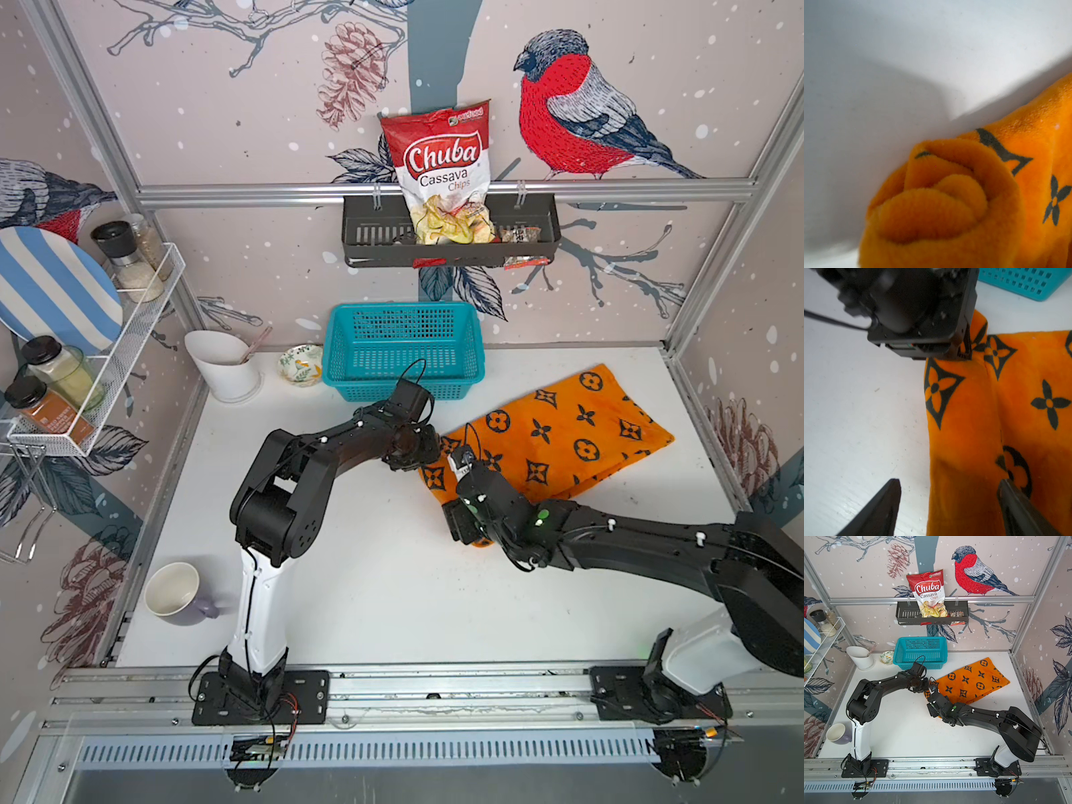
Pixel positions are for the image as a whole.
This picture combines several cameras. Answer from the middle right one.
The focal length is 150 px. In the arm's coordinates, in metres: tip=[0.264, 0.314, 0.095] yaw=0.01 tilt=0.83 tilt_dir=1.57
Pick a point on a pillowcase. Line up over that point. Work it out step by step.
Pillowcase: pixel (1058, 407)
Spot straight below the gripper: (947, 482)
Gap right in the image ~ 0.140 m
Gap up in the image ~ 0.076 m
Image right, in the arm's axes = (cos(yaw), sin(yaw)) = (cos(0.01), sin(0.01)) = (1.000, 0.010)
Image up, in the arm's axes = (-sin(yaw), cos(yaw)) = (-0.010, 1.000)
Move = gap right * image right + gap up * image up = 0.140 * (1.000, 0.010) + 0.076 * (-0.010, 1.000) = (0.139, 0.077) m
Goal = tip + move = (0.264, 0.314) + (0.139, 0.077) = (0.403, 0.391) m
Length of the move = sqrt(0.139**2 + 0.077**2) = 0.159 m
Lined up already (within 0.02 m)? 0.159 >= 0.02, so no
